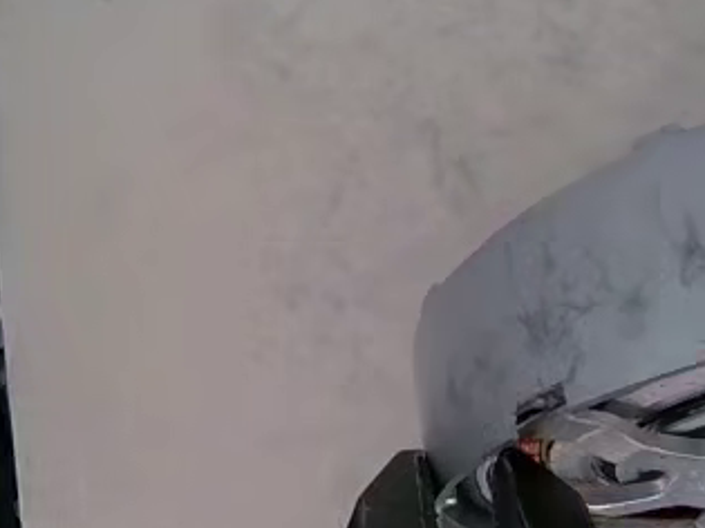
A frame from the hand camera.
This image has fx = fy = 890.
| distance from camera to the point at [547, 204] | 0.082 m |
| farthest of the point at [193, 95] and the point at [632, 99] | The point at [193, 95] |
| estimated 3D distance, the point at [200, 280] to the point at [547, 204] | 0.162 m |
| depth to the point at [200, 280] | 0.233 m |
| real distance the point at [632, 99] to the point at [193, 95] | 0.115 m |
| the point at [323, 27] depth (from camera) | 0.239 m |
